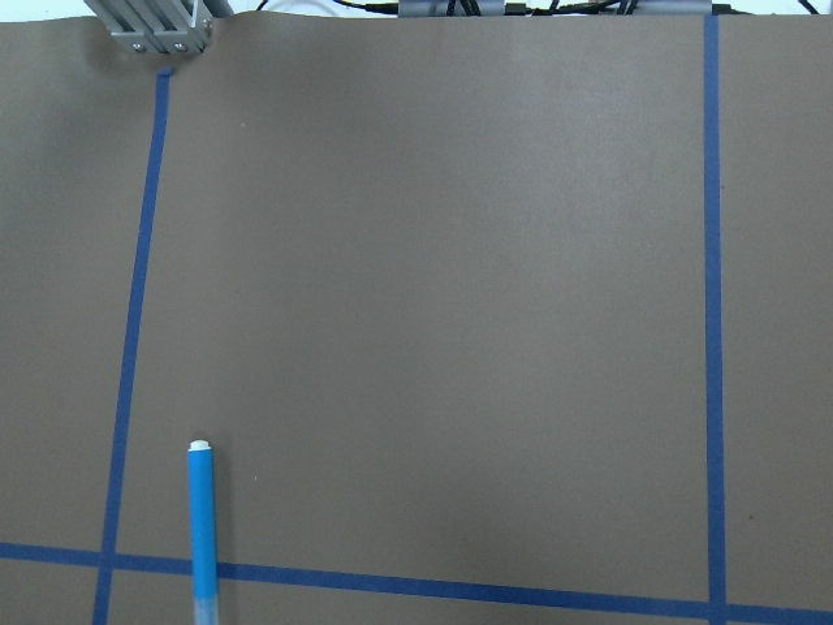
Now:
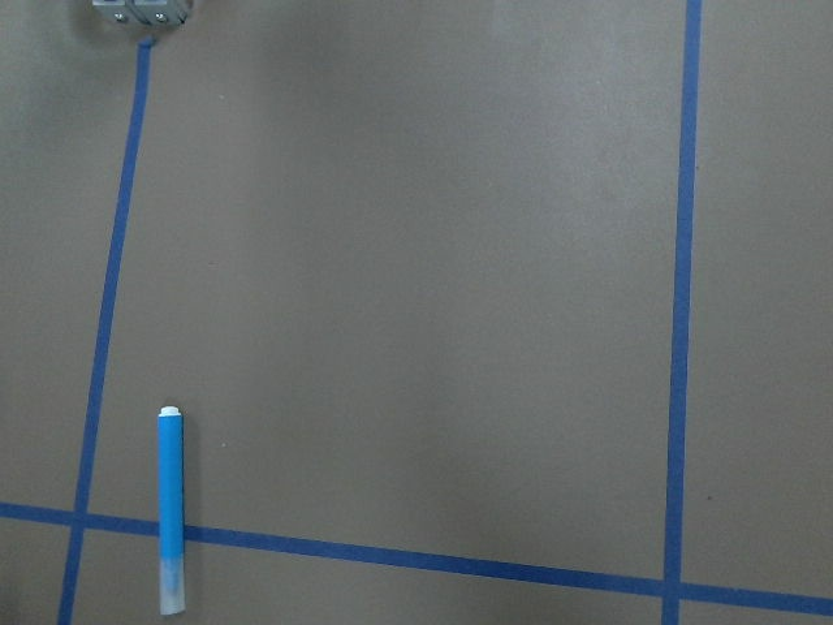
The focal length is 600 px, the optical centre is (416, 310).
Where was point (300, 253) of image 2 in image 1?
[327, 280]
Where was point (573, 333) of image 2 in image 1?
[607, 355]
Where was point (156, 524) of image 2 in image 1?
[189, 562]
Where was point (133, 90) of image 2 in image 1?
[152, 121]
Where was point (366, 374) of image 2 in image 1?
[399, 401]
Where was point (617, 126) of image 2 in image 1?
[641, 148]
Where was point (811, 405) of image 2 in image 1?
out of view
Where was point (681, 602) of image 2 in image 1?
[728, 623]
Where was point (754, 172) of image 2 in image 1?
[779, 190]
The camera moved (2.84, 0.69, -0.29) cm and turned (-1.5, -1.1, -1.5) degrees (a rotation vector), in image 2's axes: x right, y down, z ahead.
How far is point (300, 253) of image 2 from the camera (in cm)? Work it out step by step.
Same point in image 1: (327, 280)
Lens distortion: small
With the camera's turn undone = (327, 280) rotated by (1.5, 1.1, 1.5) degrees = (340, 262)
Disparity in x = 340 - 300 = 40 px
Pixels from centre = 340 - 416 = -76 px
Depth = (focal length * move right - pixels from centre * move ahead) / disparity = (600 * 2.84 - (-76) * (-0.29)) / 40 = (1704 - 22.04) / 40 = 1681.96 / 40 = 42.0 cm
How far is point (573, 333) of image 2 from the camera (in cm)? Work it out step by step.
Same point in image 1: (607, 355)
Lens distortion: small
With the camera's turn undone = (607, 355) rotated by (1.5, 1.1, 1.5) degrees = (618, 345)
Disparity in x = 618 - 573 = 45 px
Pixels from centre = 618 - 416 = 202 px
Depth = (focal length * move right - pixels from centre * move ahead) / disparity = (600 * 2.84 - 202 * (-0.29)) / 45 = (1704 - (-58.58)) / 45 = 1762.58 / 45 = 39.2 cm
